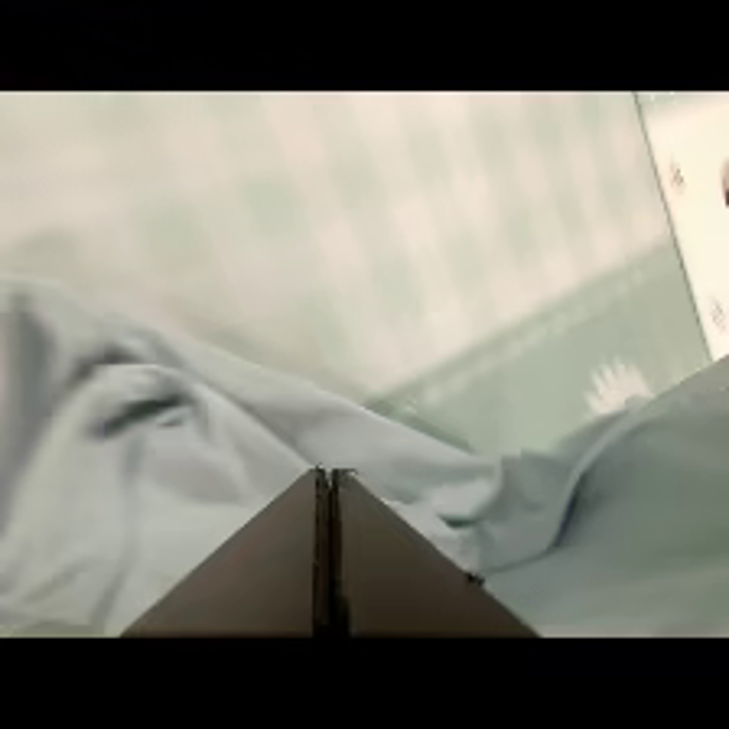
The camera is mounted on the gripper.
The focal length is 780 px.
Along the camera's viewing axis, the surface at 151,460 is forty-three centimetres out.
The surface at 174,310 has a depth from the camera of forty-four centimetres.
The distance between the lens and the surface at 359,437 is fifty-two centimetres.
